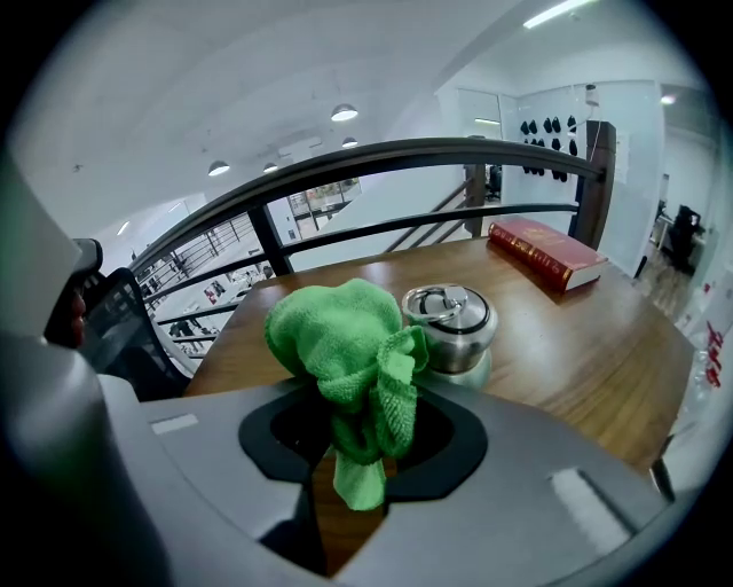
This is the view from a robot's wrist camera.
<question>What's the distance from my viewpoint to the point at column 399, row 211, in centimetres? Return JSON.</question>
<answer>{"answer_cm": 184.9}</answer>
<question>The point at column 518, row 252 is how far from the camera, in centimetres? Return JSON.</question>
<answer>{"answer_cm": 32.2}</answer>
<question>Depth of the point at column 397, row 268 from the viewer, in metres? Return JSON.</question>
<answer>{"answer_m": 0.395}</answer>
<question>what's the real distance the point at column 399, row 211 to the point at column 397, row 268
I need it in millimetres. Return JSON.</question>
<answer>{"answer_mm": 1694}</answer>
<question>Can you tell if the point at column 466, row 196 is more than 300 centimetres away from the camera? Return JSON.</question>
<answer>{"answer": false}</answer>
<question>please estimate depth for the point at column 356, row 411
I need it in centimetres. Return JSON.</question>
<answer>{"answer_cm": 8.0}</answer>
